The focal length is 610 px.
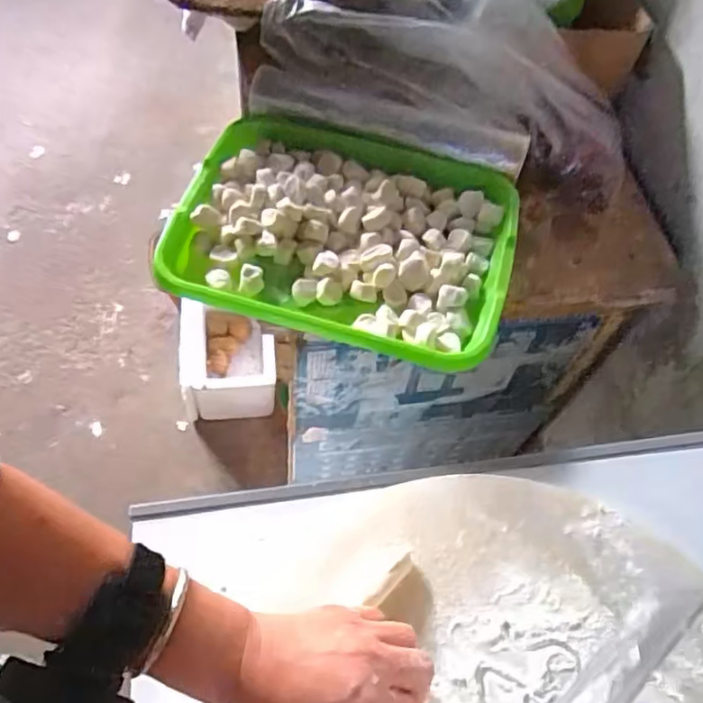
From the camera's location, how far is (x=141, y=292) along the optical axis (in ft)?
5.061

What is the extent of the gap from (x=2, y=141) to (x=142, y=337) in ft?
2.888

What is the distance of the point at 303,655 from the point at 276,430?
1.050m

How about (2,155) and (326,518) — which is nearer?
(326,518)

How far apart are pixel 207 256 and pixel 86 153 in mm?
1468

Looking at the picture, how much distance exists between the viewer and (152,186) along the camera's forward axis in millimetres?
1736

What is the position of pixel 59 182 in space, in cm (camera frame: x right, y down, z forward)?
(-83.0, -47.8, 172.1)

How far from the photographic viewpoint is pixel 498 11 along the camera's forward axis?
601 millimetres

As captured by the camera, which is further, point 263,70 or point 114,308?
point 114,308

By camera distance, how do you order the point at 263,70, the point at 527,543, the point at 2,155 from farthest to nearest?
the point at 2,155
the point at 263,70
the point at 527,543

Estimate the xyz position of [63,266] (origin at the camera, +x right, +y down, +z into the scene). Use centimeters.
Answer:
(-75.4, -22.2, 158.3)

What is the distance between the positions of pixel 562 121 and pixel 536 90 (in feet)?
0.137

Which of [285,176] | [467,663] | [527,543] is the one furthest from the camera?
[285,176]

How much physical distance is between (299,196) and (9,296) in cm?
120.0

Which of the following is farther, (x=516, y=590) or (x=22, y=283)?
(x=22, y=283)

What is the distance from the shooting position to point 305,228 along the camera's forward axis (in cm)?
59.5

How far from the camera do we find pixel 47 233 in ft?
5.295

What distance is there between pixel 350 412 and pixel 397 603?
1.369ft

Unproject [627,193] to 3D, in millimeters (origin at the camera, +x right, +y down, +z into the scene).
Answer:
(287, -164, 656)

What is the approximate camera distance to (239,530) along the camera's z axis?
0.488 m

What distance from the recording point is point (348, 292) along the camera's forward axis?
1.916ft

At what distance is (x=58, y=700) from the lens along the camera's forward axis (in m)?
0.305

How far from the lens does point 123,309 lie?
4.998 ft
